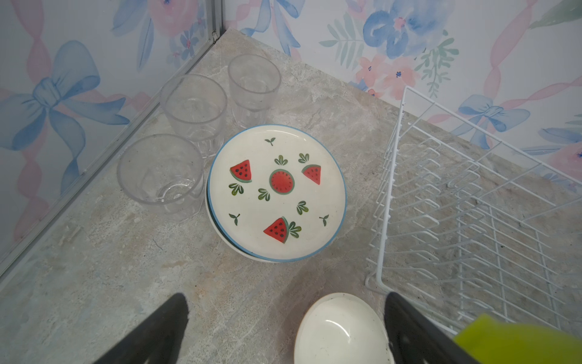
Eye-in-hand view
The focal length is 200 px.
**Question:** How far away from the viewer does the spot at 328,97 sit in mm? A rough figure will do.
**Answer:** 477 millimetres

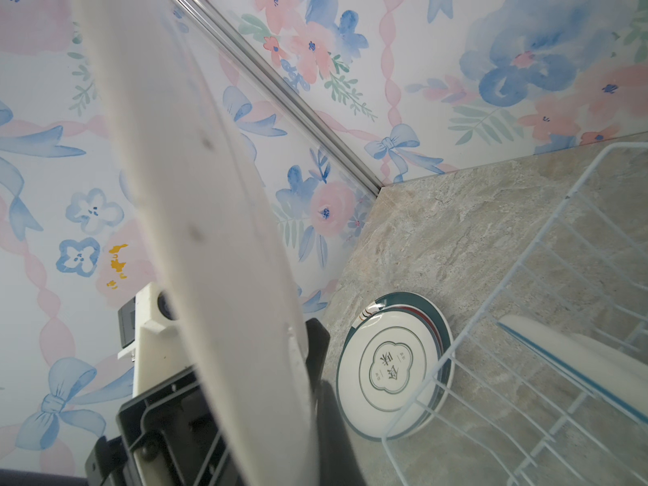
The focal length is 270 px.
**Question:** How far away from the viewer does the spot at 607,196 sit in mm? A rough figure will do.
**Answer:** 344 millimetres

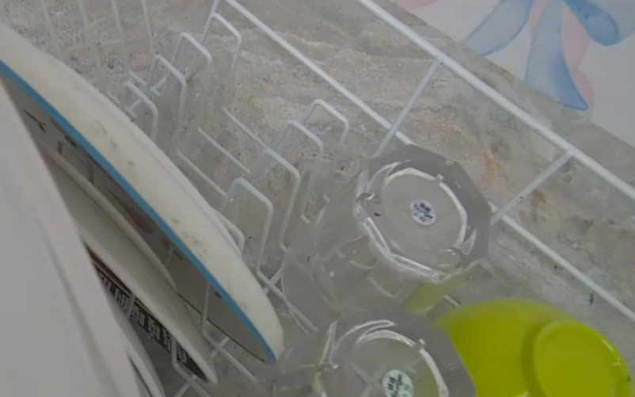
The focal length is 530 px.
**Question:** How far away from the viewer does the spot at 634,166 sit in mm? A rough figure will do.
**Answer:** 528 millimetres

